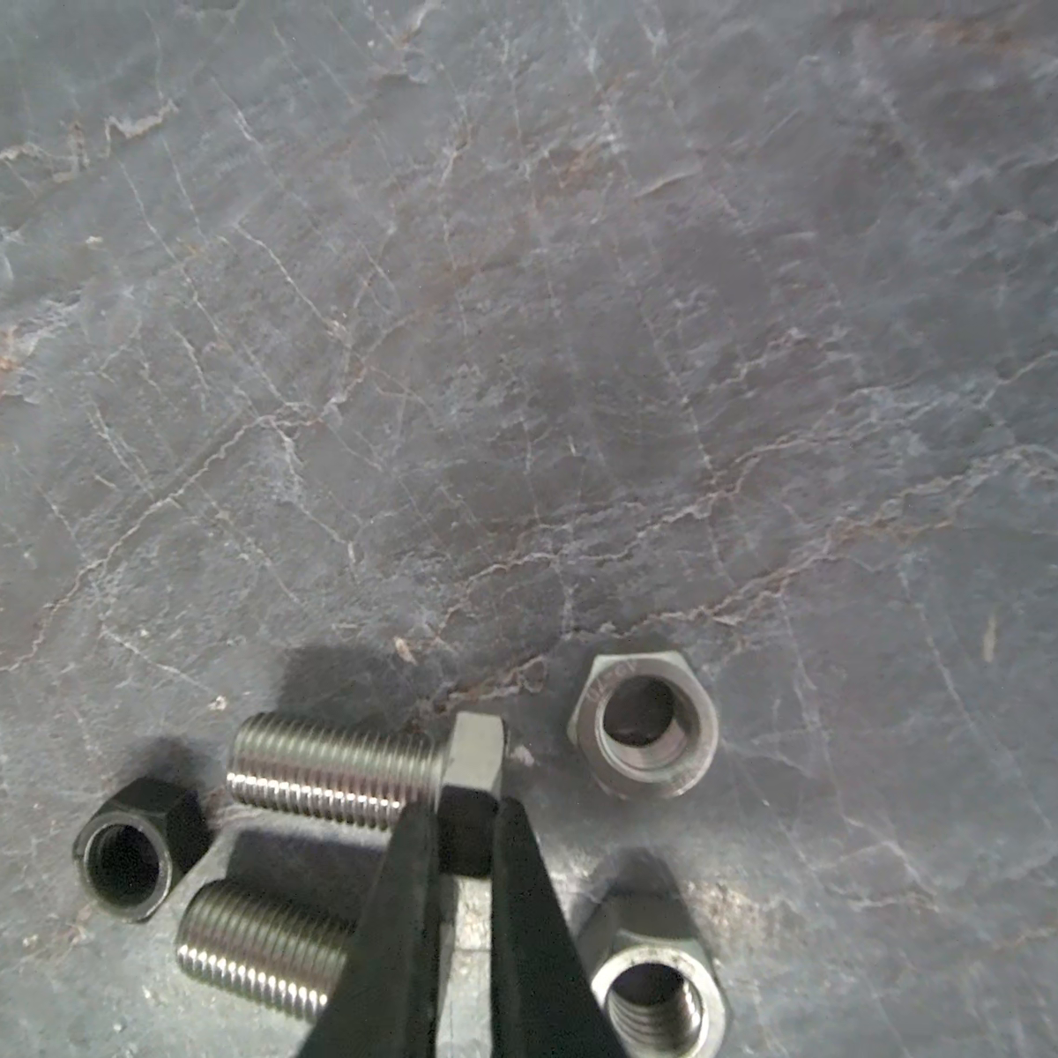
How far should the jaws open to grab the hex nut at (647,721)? 2.5 cm
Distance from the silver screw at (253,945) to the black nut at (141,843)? 3.1 cm
